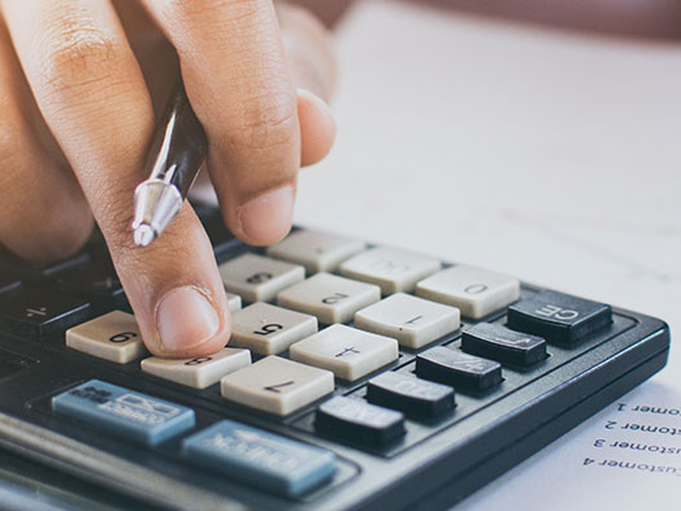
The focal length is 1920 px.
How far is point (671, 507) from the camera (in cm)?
28.1
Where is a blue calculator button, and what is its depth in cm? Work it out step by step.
Position in the image: (260, 458)
Endpoints: (185, 441), (332, 476)
Span in pixels = sqrt((332 - 185)^2 + (476 - 441)^2) = 151 px
Actual span ≈ 2.1 cm
Distance = focal length * actual span / span in pixels = 1920 * 2.1 / 151 = 26.7 cm
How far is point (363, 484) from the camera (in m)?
0.263
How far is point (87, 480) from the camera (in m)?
0.265
